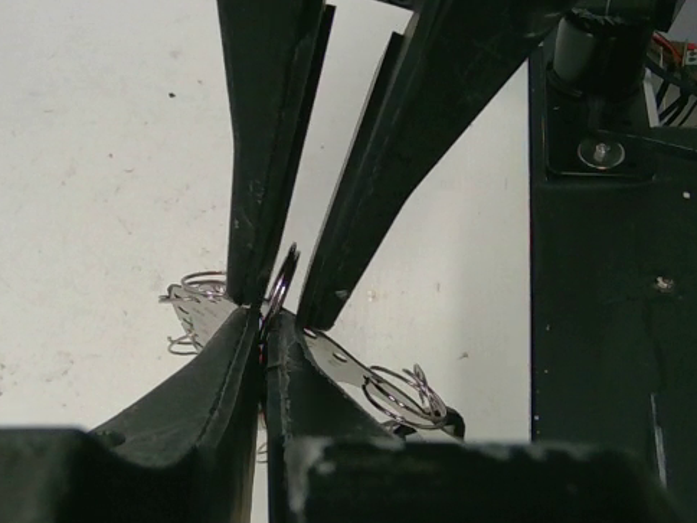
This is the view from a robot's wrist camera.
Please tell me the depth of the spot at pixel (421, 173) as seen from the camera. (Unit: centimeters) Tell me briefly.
11.3 cm, roughly.
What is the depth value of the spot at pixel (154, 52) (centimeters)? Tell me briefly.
58.7 cm.
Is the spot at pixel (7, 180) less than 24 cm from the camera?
No.
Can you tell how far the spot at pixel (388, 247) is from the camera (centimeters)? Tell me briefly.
Roughly 43.5 cm.
